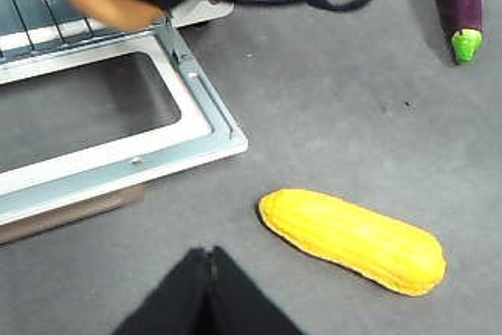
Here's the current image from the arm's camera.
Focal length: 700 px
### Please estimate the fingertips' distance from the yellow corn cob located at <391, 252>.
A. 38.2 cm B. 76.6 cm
A

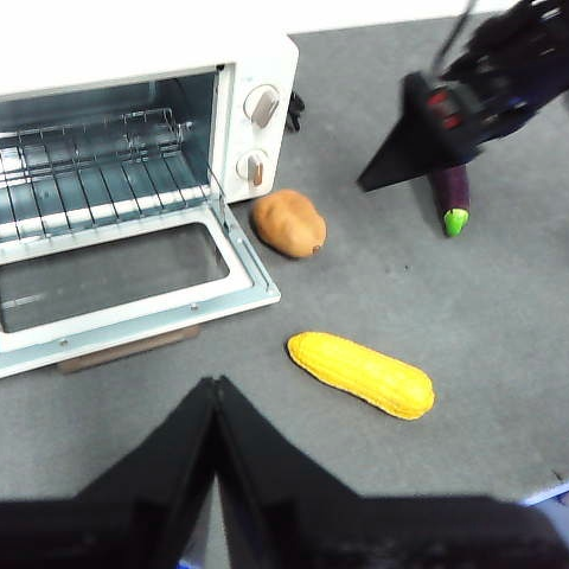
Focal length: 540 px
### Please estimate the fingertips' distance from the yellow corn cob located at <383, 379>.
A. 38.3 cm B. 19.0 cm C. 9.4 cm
A

